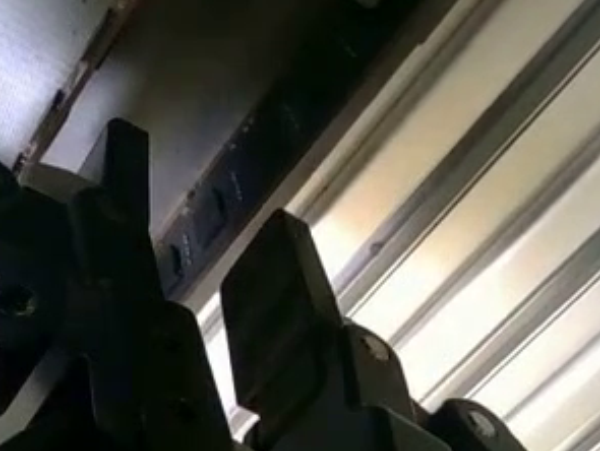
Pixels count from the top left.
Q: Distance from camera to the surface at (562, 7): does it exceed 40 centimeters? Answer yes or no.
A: no
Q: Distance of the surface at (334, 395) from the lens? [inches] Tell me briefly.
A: The surface at (334, 395) appears at a camera distance of 4.3 inches.
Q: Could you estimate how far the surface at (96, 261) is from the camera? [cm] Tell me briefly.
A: The surface at (96, 261) sits 10.1 centimeters from the camera.
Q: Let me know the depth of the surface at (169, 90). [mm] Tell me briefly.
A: The surface at (169, 90) lies at roughly 152 millimeters from the camera.
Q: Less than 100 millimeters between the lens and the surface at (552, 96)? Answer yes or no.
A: no
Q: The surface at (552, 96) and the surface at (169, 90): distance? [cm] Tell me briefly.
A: The real-world distance between the surface at (552, 96) and the surface at (169, 90) is approximately 7.8 centimeters.
